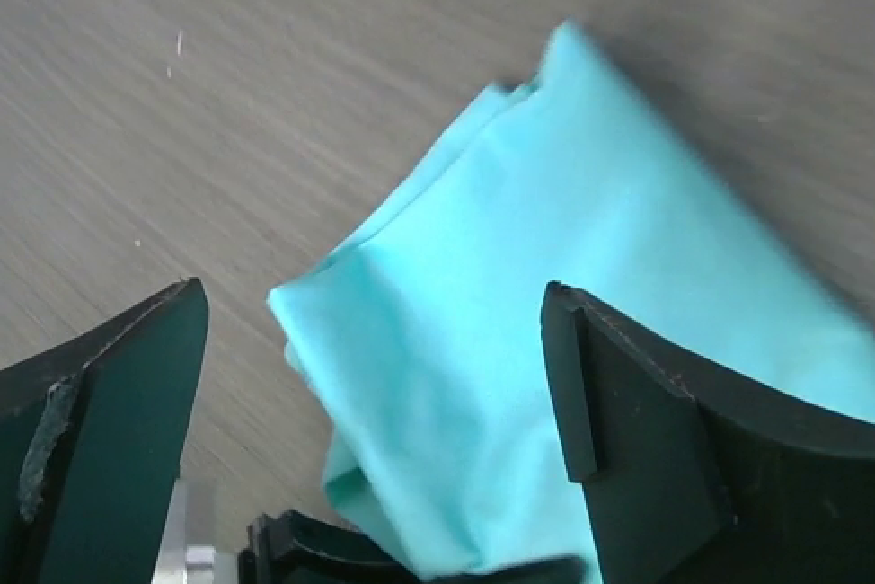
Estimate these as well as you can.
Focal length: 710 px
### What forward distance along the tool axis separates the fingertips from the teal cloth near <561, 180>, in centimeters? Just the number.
9.9

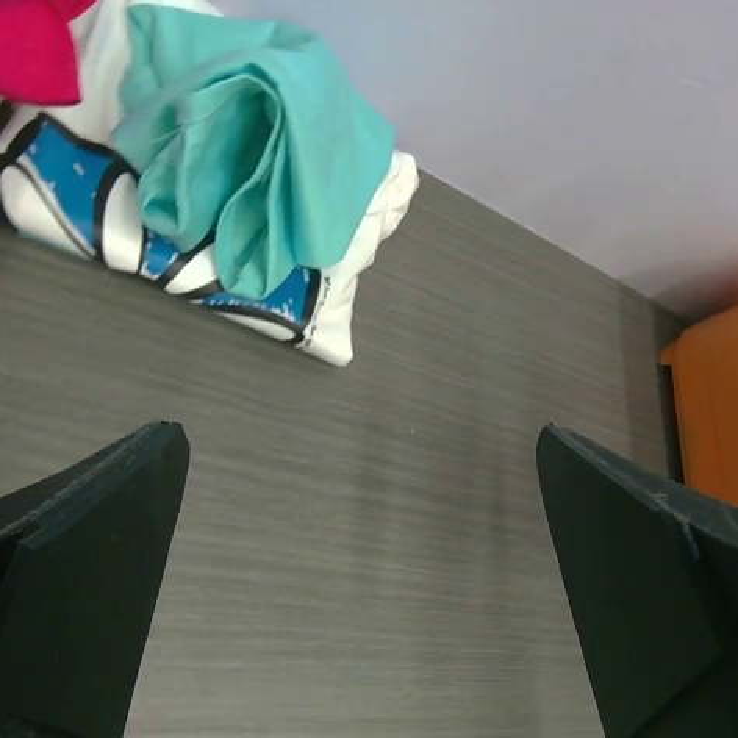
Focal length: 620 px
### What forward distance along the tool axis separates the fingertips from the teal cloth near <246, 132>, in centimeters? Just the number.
24.4

